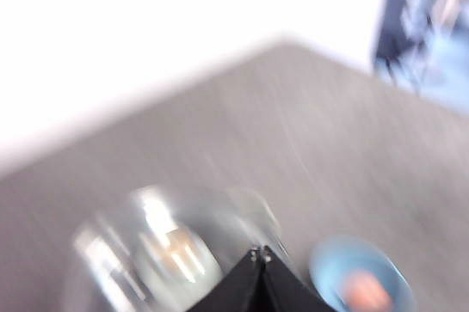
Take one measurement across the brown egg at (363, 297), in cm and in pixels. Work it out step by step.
Real size ≈ 5.2 cm
Edge pixels: (350, 308), (381, 284)
Size in pixels = sqrt((381 - 350)^2 + (308 - 284)^2) = 39 px
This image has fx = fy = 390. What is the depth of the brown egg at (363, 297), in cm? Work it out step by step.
Depth = focal length * real size / size in pixels = 390 * 5.2 / 39 = 52.0 cm
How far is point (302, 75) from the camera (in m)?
0.942
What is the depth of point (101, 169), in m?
0.691
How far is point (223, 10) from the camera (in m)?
0.979
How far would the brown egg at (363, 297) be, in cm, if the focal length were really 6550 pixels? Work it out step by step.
Depth = focal length * real size / size in pixels = 6550 * 5.2 / 39 = 873.3 cm
